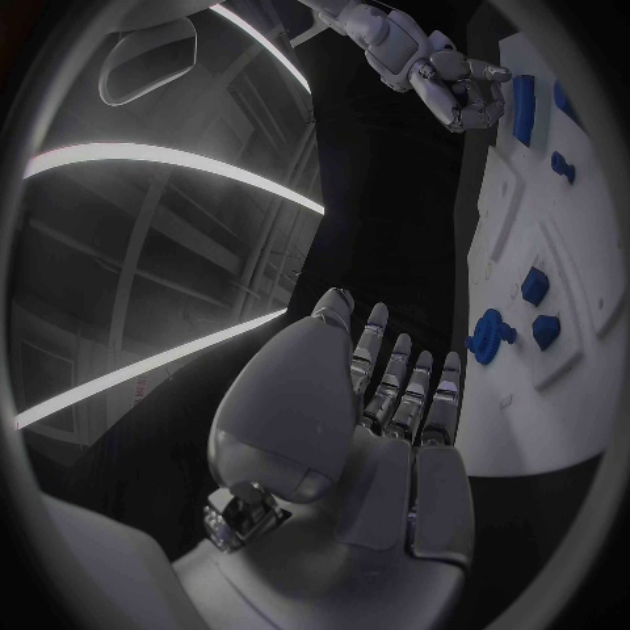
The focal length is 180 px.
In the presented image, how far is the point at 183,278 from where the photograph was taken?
1884 mm

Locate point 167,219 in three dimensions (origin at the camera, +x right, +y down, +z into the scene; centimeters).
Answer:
(-172.2, -88.0, 149.2)

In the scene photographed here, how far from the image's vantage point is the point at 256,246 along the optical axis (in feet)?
8.801

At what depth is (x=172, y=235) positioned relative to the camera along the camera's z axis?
1.602 meters

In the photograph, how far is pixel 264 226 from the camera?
8.906 ft

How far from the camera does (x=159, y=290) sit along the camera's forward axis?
65.58 inches

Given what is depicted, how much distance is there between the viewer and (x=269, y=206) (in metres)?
2.710

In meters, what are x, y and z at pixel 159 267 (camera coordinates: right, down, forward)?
(-1.890, -0.465, 1.596)

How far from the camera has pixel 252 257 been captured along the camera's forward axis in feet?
8.754

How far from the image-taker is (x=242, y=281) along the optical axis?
8.534ft

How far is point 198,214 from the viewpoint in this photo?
6.074ft
